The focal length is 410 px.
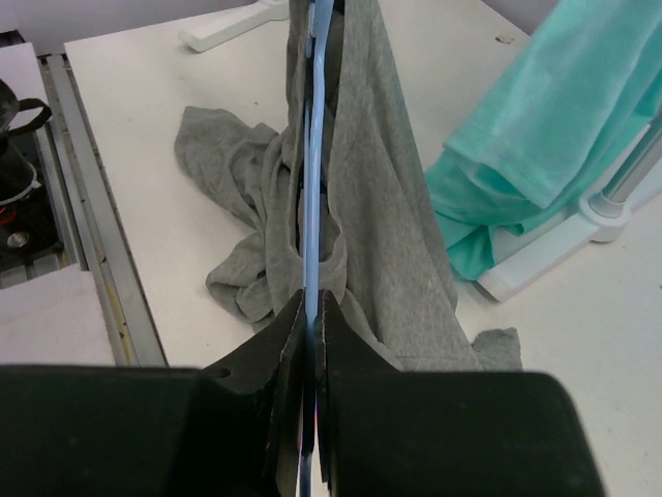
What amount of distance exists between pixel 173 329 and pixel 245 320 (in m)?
0.067

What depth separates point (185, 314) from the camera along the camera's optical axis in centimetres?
38.2

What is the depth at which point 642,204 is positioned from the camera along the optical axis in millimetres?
481

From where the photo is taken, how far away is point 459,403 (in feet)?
0.109

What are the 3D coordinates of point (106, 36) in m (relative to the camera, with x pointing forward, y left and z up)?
(0.620, 0.349, 0.337)

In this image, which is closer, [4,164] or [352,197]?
[352,197]

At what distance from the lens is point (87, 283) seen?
39.3cm

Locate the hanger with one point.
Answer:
(317, 208)

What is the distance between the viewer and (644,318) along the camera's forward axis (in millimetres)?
404

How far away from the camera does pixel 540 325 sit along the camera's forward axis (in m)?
0.394

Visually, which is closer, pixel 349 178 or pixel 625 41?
pixel 625 41

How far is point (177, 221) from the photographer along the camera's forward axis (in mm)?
439

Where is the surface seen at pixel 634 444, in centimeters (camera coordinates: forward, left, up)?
(33.8, -25.6, -16.0)

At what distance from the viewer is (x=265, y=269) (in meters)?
0.395

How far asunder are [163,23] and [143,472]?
2.541 ft

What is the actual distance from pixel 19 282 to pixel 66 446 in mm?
462

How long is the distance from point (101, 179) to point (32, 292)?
0.154 m
